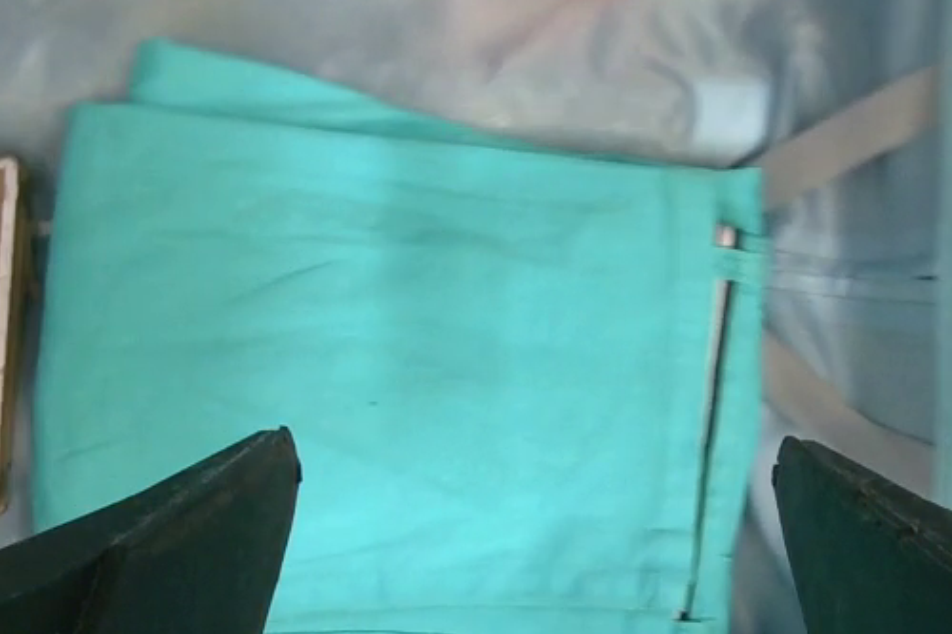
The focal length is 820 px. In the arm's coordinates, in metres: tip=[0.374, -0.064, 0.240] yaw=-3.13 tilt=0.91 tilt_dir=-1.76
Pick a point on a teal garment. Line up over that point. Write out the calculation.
Teal garment: pixel (398, 284)
Going straight down, the gripper lands at: (427, 399)
Offset right in the picture ≈ -0.011 m
Offset up in the picture ≈ 0.042 m
Picture right, in the arm's axes = (cos(yaw), sin(yaw)) = (cos(-3.13), sin(-3.13)) = (-1.000, -0.012)
Picture up, in the arm's axes = (-sin(yaw), cos(yaw)) = (0.012, -1.000)
Move = offset right × picture right + offset up × picture up = -0.011 × (-1.000, -0.012) + 0.042 × (0.012, -1.000) = (0.012, -0.042) m
New position = tip + move = (0.374, -0.064) + (0.012, -0.042) = (0.386, -0.106) m
Length of the move = √(0.012² + (-0.042)²) = 0.044 m
Lined up before moving (within 0.02 m)? 0.044 ≥ 0.02, so no
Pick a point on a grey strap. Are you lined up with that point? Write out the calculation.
Grey strap: pixel (888, 117)
Going straight down, the gripper lands at: (427, 399)
Offset right in the picture ≈ 0.177 m
Offset up in the picture ≈ 0.109 m
Picture right, in the arm's axes = (cos(yaw), sin(yaw)) = (cos(-3.13), sin(-3.13)) = (-1.000, -0.012)
Picture up, in the arm's axes = (-sin(yaw), cos(yaw)) = (0.012, -1.000)
Move = offset right × picture right + offset up × picture up = 0.177 × (-1.000, -0.012) + 0.109 × (0.012, -1.000) = (-0.176, -0.111) m
New position = tip + move = (0.374, -0.064) + (-0.176, -0.111) = (0.198, -0.175) m
Length of the move = √((-0.176)² + (-0.111)²) = 0.208 m
Lined up (within 0.02 m)? 0.208 ≥ 0.02, so no
